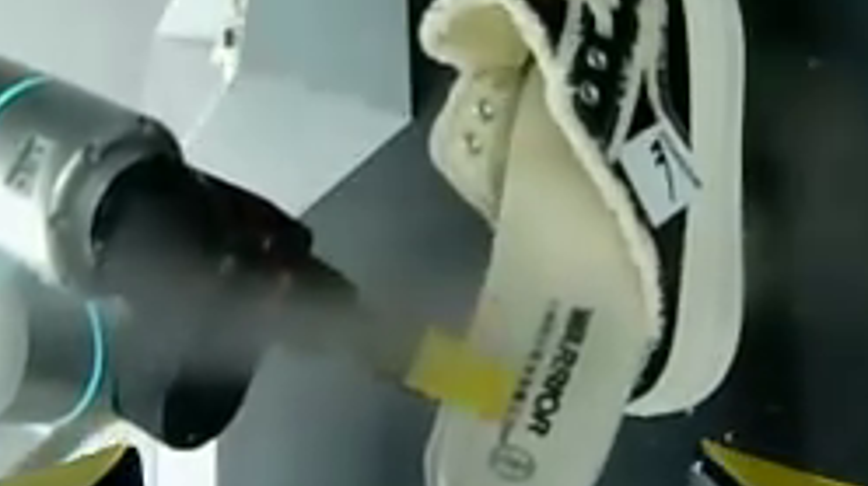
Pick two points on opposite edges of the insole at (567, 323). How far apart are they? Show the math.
Actual span ≈ 6.5 cm
Edges: (480, 301), (646, 344)
Span in pixels = √((646 - 480)² + (344 - 301)²) = 171 px
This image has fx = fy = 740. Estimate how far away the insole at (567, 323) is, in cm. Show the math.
Distance from the camera = focal length · actual span / span in pixels = 740 · 6.5 / 171 = 28.1 cm
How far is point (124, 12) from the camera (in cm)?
179.1
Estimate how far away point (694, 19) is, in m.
0.299
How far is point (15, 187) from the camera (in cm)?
31.3
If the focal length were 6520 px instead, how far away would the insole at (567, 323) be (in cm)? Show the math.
Distance from the camera = focal length · actual span / span in pixels = 6520 · 6.5 / 171 = 247.8 cm
